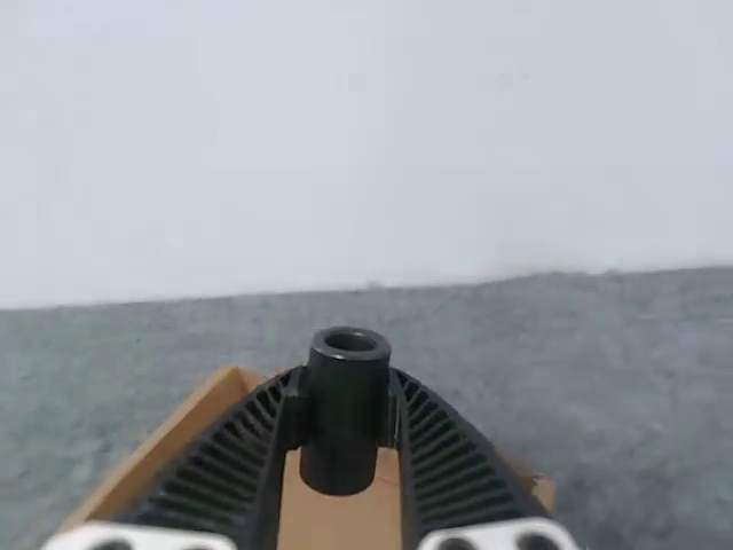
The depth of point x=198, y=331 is 320 millimetres.
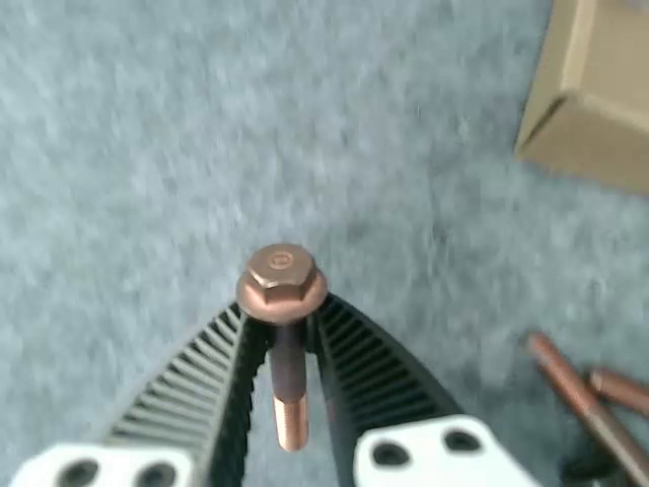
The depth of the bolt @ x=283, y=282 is 100 millimetres.
